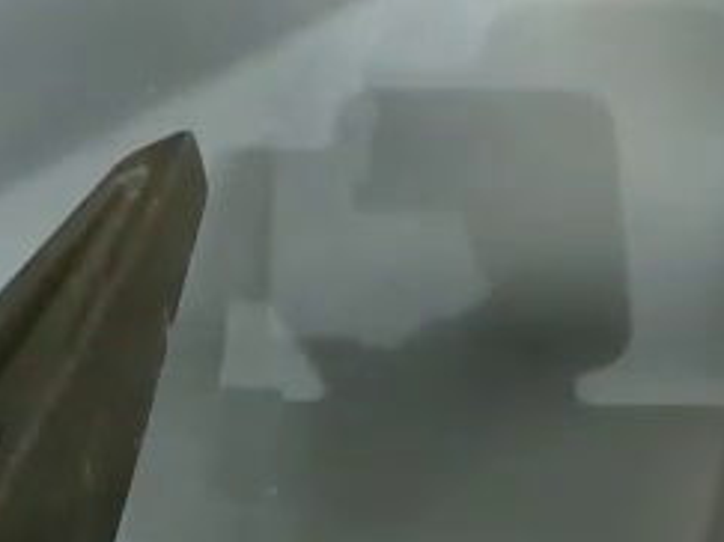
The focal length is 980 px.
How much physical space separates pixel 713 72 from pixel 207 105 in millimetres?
87

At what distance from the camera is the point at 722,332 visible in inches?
5.57

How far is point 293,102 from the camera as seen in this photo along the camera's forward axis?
170 mm

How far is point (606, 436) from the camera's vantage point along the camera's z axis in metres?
0.140

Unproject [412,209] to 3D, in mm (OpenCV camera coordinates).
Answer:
(9, -10, 158)

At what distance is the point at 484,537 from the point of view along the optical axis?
0.455 feet

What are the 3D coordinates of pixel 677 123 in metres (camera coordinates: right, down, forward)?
(0.053, -0.024, 0.155)

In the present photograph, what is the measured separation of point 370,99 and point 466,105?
16mm

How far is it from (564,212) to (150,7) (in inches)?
3.36

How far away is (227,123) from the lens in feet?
0.560

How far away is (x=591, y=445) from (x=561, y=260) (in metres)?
0.029

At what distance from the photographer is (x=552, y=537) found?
0.137 metres

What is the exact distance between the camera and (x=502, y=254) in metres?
0.153

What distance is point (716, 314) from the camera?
0.468 ft

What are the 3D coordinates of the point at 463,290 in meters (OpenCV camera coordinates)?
(0.016, 0.003, 0.152)

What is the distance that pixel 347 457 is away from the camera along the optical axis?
0.146 meters

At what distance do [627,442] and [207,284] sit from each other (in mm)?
70

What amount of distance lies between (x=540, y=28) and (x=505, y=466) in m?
0.076
